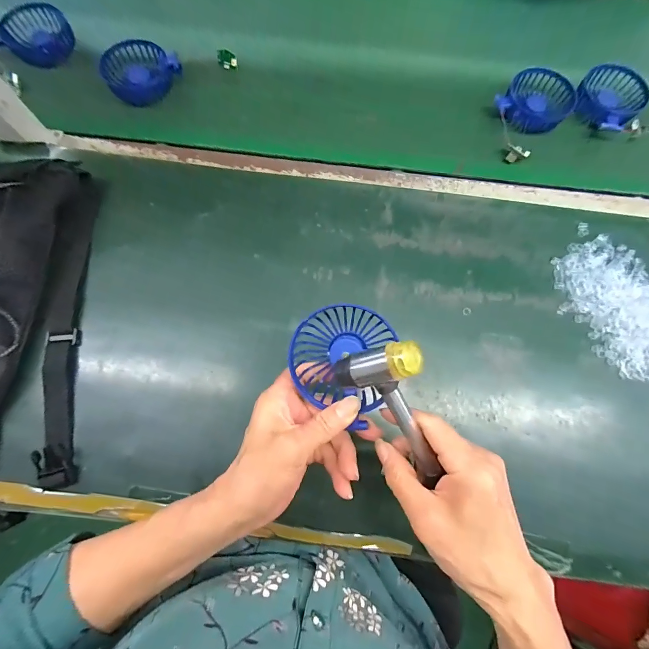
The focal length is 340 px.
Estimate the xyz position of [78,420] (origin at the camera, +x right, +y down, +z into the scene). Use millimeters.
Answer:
(-256, 100, 349)

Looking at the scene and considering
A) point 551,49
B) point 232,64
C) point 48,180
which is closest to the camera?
point 48,180

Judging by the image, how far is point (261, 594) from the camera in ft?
0.872

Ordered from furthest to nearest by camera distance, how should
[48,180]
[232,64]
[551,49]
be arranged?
1. [551,49]
2. [232,64]
3. [48,180]

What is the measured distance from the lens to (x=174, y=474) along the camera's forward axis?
1.129 feet

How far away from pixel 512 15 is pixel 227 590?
3.185 feet

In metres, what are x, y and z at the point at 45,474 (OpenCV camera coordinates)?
(-0.272, 0.146, 0.327)

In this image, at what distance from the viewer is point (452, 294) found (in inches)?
15.53

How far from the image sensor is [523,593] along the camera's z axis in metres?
0.202

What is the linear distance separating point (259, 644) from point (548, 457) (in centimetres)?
31.1

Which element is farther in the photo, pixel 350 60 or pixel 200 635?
pixel 350 60

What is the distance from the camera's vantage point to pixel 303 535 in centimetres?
33.3

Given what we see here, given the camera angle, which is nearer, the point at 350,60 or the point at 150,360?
the point at 150,360

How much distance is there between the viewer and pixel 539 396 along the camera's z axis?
1.212ft

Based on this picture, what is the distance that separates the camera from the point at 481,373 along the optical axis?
0.373m

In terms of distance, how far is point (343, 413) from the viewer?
259mm

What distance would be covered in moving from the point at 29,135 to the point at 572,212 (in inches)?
27.04

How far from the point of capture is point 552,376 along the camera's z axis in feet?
1.241

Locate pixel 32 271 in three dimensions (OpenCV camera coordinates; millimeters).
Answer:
(-327, -59, 375)

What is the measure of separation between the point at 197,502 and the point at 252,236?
0.293m

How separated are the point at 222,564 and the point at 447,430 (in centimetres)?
25.9

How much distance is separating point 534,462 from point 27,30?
2.803 ft

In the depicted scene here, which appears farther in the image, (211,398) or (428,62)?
(428,62)
